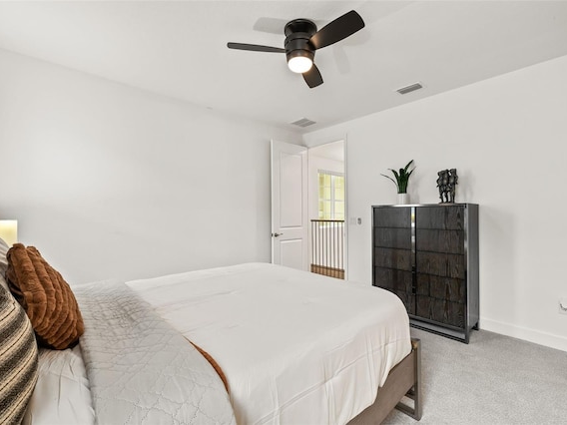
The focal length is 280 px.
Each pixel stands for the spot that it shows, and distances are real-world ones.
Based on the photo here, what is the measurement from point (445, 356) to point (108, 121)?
3.90 meters

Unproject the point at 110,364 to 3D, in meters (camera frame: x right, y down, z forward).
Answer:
(-0.53, 0.47, 0.89)

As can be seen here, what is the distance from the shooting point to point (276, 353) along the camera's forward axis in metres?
1.05

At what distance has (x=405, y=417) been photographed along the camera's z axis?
1.67 metres

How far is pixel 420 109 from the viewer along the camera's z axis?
3.40 metres

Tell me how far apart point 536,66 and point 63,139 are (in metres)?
4.51

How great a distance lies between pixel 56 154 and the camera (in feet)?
8.85

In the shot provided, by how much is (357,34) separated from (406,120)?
1.73 metres

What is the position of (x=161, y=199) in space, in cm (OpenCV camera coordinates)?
(-141, -16, 332)

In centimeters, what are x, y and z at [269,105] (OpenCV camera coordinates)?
(-18, -136, 359)

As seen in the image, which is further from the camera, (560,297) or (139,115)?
(139,115)

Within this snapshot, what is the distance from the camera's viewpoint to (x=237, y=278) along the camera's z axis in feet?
7.27

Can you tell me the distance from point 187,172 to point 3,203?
1636mm

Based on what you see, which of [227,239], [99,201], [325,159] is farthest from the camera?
[325,159]

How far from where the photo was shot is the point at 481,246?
2925 millimetres

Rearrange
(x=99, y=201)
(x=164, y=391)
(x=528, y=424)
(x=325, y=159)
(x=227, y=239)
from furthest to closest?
(x=325, y=159) > (x=227, y=239) > (x=99, y=201) > (x=528, y=424) > (x=164, y=391)

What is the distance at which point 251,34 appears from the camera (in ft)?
7.14

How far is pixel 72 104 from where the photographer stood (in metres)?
2.78

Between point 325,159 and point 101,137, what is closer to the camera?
point 101,137

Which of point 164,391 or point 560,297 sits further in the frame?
point 560,297

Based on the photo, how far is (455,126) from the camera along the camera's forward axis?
10.2 feet

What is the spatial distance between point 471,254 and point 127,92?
3925 mm

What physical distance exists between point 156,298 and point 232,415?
1.09 meters
